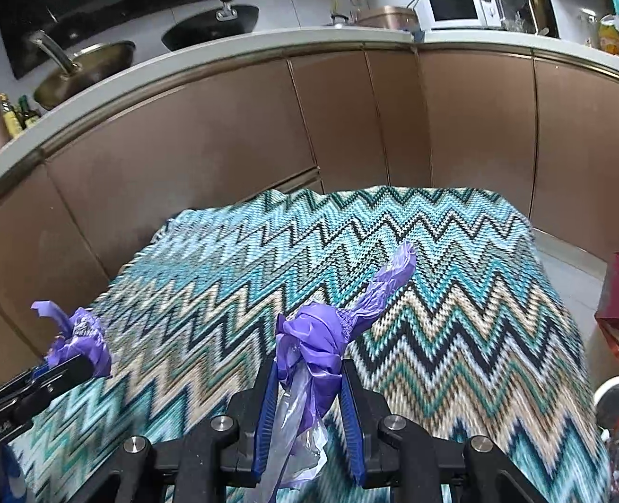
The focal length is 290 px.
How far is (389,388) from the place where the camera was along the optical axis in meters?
0.177

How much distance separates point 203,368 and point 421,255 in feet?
0.778

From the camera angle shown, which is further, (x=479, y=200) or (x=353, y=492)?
(x=479, y=200)

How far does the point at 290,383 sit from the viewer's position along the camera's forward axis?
0.370ft

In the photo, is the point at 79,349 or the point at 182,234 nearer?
the point at 79,349

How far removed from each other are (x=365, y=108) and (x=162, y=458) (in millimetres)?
918

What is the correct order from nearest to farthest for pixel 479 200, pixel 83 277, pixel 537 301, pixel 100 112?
pixel 537 301
pixel 479 200
pixel 100 112
pixel 83 277

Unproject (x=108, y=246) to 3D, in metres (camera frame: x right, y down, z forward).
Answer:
(-0.397, -0.025, 0.480)

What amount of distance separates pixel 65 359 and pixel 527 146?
1175mm

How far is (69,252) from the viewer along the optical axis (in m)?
0.424

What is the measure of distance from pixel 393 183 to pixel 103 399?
3.325 ft

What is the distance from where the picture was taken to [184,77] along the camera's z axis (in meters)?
0.470

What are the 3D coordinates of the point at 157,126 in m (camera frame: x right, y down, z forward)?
(-0.290, -0.254, 0.474)

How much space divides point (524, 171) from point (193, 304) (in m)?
1.076

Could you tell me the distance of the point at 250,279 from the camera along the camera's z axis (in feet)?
1.051

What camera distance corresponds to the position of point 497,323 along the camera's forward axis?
0.191 m

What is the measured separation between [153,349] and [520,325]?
0.345m

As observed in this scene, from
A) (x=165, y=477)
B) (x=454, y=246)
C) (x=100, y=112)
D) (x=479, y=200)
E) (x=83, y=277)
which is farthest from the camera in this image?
(x=83, y=277)

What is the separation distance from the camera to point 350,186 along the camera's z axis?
33.95 inches

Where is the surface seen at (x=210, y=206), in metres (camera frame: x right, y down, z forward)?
(-0.214, -0.103, 0.606)

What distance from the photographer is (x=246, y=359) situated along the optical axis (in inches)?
8.92

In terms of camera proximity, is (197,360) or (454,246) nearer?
(197,360)

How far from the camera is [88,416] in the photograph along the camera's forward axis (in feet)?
0.645
